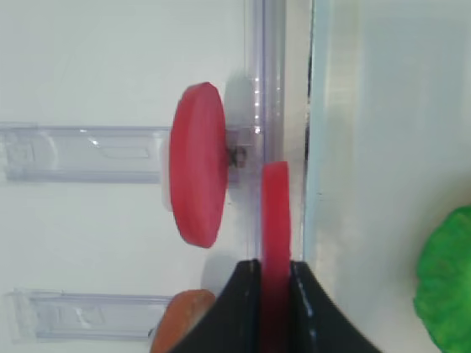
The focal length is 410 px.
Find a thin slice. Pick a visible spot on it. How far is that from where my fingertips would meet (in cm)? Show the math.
Where the fingertips would meet: pixel (273, 278), depth ≈ 12.1 cm
Thin slice: pixel (198, 155), depth ≈ 17.7 cm
Ahead = object depth − fingertip depth = 17.7 − 12.1 = 5.6 cm
Right of the fingertips ≈ -3.2 cm
Down from the fingertips ≈ -4.0 cm
Total distance = √(ahead² + right² + down²) = √(5.6² + (-3.2)² + (-4.0)²) = 7.6 cm
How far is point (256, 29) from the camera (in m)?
0.223
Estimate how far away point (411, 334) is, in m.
0.269
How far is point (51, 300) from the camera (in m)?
0.285
